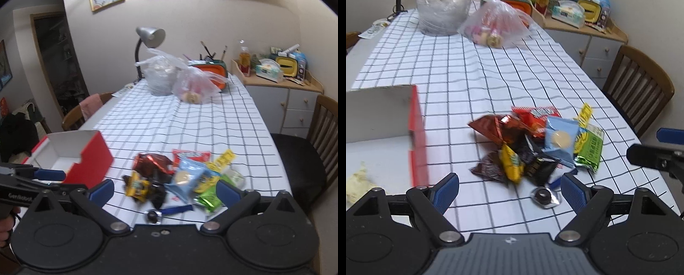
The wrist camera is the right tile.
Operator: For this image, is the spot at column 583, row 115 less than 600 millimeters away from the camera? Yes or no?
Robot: Yes
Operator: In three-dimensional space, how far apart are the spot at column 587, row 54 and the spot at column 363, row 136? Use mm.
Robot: About 1065 millimeters
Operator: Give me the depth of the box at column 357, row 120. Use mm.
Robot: About 267 millimeters
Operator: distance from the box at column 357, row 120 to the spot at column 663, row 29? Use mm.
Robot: About 1259 millimeters
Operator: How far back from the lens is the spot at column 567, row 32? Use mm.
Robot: About 862 millimeters
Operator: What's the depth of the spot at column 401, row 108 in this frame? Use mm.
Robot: About 286 millimeters
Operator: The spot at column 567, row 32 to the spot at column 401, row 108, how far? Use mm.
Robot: About 850 millimeters
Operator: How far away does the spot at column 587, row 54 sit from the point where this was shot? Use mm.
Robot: About 994 millimeters
